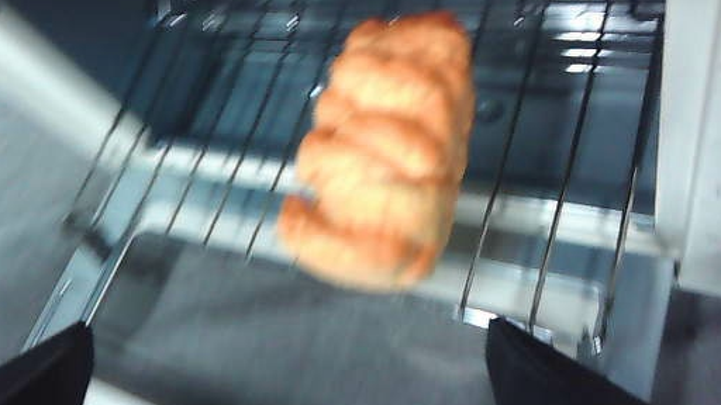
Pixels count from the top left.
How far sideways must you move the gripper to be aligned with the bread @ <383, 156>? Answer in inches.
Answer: right by 1.2 in
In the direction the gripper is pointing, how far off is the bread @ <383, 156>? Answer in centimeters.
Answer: about 9.4 cm
